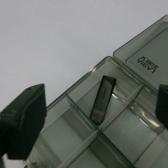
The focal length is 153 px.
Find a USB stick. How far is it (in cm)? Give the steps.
Position in the image: (102, 99)
Edge pixels: (94, 123), (110, 76)
Span in pixels = sqrt((110 - 94)**2 + (123 - 76)**2) = 50 px
Physical span ~ 6.1 cm
Depth = focal length * physical span / span in pixels = 153 * 6.1 / 50 = 18.7 cm
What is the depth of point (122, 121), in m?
0.177
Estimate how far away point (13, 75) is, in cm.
21.3
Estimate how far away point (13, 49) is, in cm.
23.5
